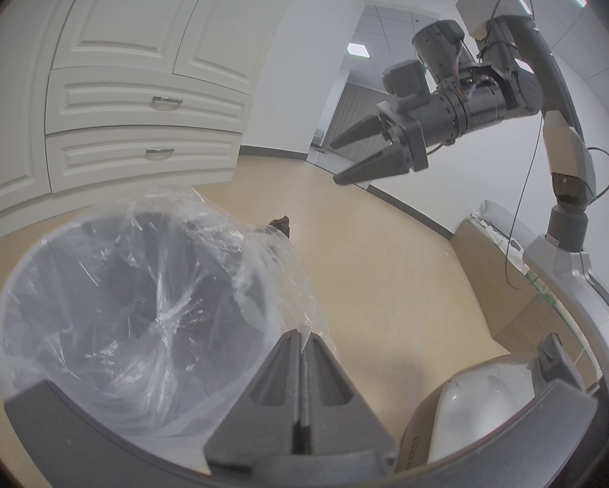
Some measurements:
- Given the surface at (383, 188) and the surface at (231, 194), return the one closer to the camera.
= surface at (231, 194)
- What's the depth of the surface at (284, 167) in this frame in metres? Leave out the unit.
= 1.60
- Measured from the camera, is the surface at (398, 84) farther than the surface at (264, 100)?
= no
- Using depth, how far is the surface at (398, 84) from the surface at (383, 188) in metres? Leave out the unit.
= 2.09
- Depth to the surface at (340, 122), please. Answer in metres. Leave out the unit.
= 5.30
- Is the surface at (388, 394) more distant from the camera than 0.1 metres?
= yes
